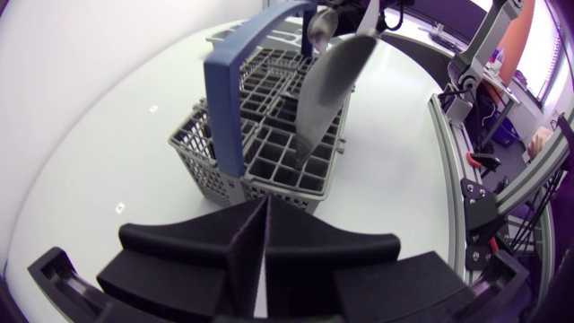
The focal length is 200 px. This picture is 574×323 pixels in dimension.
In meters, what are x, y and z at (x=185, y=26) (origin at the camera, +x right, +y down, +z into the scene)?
(-0.387, -0.498, 0.674)

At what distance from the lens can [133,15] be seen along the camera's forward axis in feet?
1.398

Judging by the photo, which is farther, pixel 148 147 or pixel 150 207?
pixel 148 147

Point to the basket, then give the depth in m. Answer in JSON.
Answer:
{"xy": [269, 152], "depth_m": 0.172}

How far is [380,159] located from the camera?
314 millimetres

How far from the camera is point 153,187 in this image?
10.45 inches

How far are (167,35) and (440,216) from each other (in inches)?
37.45

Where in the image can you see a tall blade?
[327, 85]

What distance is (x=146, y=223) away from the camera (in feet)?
0.744

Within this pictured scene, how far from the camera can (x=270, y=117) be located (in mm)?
192

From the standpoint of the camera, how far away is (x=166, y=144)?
1.049ft

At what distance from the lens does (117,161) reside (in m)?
0.290

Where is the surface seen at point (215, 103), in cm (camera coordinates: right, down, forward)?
(-3.5, -2.4, 10.8)

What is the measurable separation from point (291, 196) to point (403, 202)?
0.726ft

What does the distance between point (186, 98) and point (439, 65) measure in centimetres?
226.8

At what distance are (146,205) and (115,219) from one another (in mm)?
65

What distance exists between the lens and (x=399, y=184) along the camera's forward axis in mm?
283

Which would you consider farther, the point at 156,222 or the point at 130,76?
the point at 130,76

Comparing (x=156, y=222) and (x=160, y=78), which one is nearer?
(x=156, y=222)
